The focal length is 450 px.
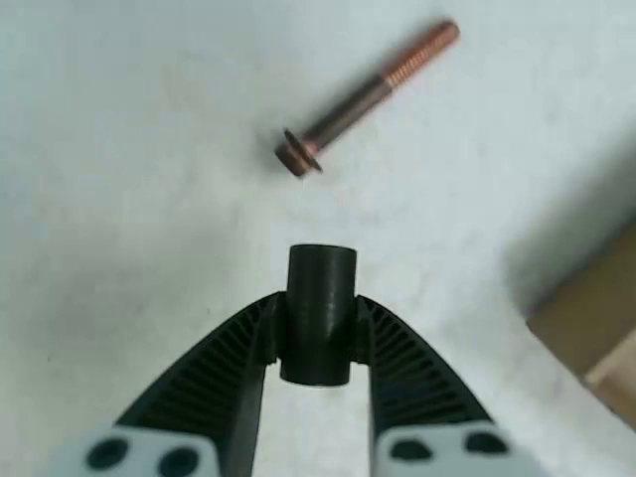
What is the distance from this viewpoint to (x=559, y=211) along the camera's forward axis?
0.18 meters

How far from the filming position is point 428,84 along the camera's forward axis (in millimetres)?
167

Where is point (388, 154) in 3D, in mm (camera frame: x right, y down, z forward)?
(23, -33, 173)

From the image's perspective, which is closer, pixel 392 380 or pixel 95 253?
pixel 392 380

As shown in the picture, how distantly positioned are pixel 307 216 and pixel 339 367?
0.07 metres

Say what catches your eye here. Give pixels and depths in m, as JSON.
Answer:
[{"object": "copper bolt", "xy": [367, 98], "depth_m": 0.160}, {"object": "short black sleeve", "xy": [322, 299], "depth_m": 0.121}]

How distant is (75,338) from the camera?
0.19 m

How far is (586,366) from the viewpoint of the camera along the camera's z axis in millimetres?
152

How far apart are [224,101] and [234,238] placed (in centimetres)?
5.3

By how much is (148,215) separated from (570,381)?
0.630ft

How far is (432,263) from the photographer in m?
0.18

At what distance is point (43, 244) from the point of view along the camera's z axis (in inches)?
7.19

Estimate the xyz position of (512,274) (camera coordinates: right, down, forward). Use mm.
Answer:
(76, 15, 184)

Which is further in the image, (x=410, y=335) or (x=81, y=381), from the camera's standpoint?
(x=81, y=381)

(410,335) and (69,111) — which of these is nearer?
(410,335)

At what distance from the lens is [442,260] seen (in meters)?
0.18

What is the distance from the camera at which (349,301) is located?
125mm

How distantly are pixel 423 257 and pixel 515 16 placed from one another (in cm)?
9.5
